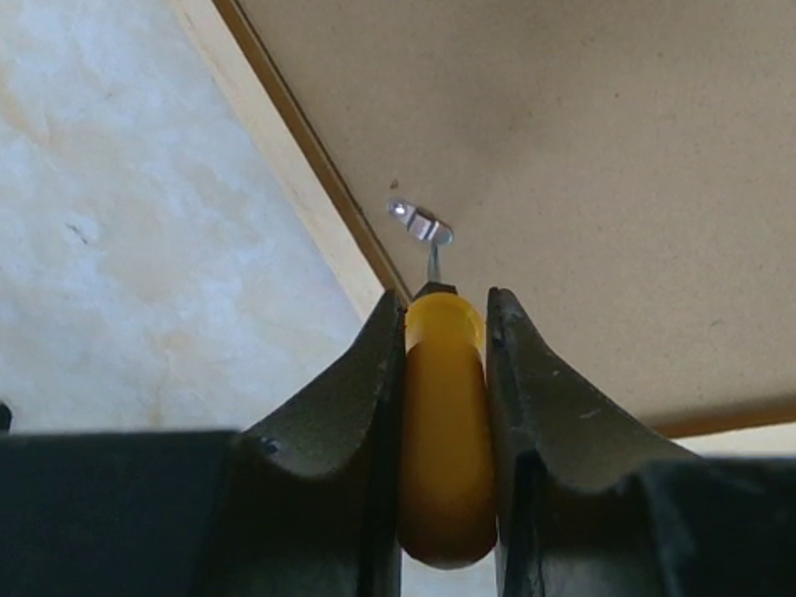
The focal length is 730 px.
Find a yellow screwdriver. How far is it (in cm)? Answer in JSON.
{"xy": [444, 465], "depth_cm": 9.9}
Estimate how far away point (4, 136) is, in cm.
27.8
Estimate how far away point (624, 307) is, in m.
0.22
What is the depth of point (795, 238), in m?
0.20
